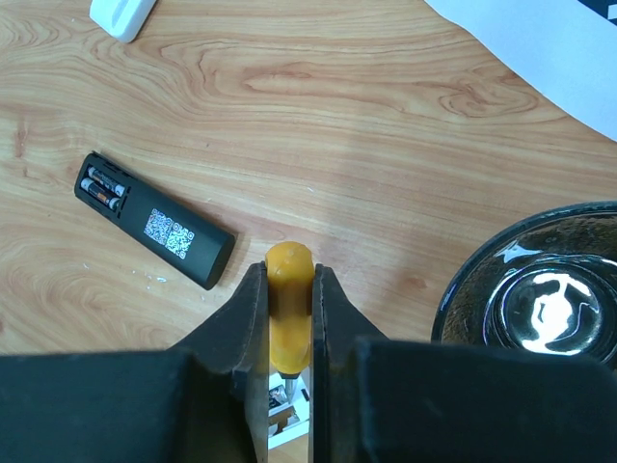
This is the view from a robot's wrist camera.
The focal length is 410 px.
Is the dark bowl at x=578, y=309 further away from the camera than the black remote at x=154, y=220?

nope

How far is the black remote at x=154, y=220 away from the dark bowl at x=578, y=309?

~24.5 centimeters

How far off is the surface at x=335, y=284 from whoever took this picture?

~12.2 centimeters

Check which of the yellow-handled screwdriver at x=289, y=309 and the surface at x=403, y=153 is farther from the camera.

the surface at x=403, y=153

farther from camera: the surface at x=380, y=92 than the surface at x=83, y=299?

nope

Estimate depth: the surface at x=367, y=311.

~23.2 centimeters

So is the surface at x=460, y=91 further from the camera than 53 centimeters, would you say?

nope

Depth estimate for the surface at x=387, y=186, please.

~23.2 centimeters

